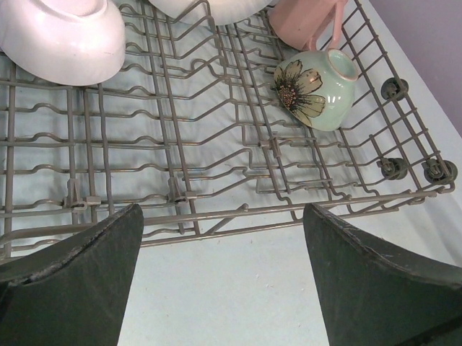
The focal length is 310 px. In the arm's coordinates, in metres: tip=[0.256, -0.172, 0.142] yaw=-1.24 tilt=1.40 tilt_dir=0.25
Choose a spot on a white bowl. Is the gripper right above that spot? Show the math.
White bowl: at (60, 36)
Spot straight below the gripper: (154, 266)
Gap right in the picture: about -0.107 m
Gap up in the picture: about 0.162 m
Picture right, in the arm's axes = (cos(yaw), sin(yaw)) = (cos(-1.24), sin(-1.24)) = (0.325, -0.946)
Picture up, in the arm's axes = (-sin(yaw), cos(yaw)) = (0.946, 0.325)
Move = gap right * picture right + gap up * picture up = -0.107 * (0.325, -0.946) + 0.162 * (0.946, 0.325) = (0.118, 0.154) m
New position = tip + move = (0.256, -0.172) + (0.118, 0.154) = (0.374, -0.018) m
Distance to move = sqrt(0.118^2 + 0.154^2) = 0.194 m
Lined up (within 0.02 m)? 0.194 >= 0.02, so no
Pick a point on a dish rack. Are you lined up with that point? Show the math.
Dish rack: at (175, 138)
Spot straight below the gripper: (154, 266)
Gap right in the picture: about 0.007 m
Gap up in the picture: about 0.126 m
Picture right, in the arm's axes = (cos(yaw), sin(yaw)) = (cos(-1.24), sin(-1.24)) = (0.325, -0.946)
Picture up, in the arm's axes = (-sin(yaw), cos(yaw)) = (0.946, 0.325)
Move = gap right * picture right + gap up * picture up = 0.007 * (0.325, -0.946) + 0.126 * (0.946, 0.325) = (0.121, 0.034) m
New position = tip + move = (0.256, -0.172) + (0.121, 0.034) = (0.377, -0.138) m
Distance to move = sqrt(0.121^2 + 0.034^2) = 0.126 m
Lined up (within 0.02 m)? 0.126 >= 0.02, so no
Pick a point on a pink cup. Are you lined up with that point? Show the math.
Pink cup: at (300, 17)
Spot straight below the gripper: (154, 266)
Gap right in the picture: about 0.155 m
Gap up in the picture: about 0.340 m
Picture right, in the arm's axes = (cos(yaw), sin(yaw)) = (cos(-1.24), sin(-1.24)) = (0.325, -0.946)
Picture up, in the arm's axes = (-sin(yaw), cos(yaw)) = (0.946, 0.325)
Move = gap right * picture right + gap up * picture up = 0.155 * (0.325, -0.946) + 0.340 * (0.946, 0.325) = (0.372, -0.036) m
New position = tip + move = (0.256, -0.172) + (0.372, -0.036) = (0.628, -0.208) m
Distance to move = sqrt(0.372^2 + (-0.036)^2) = 0.374 m
Lined up (within 0.02 m)? 0.374 >= 0.02, so no
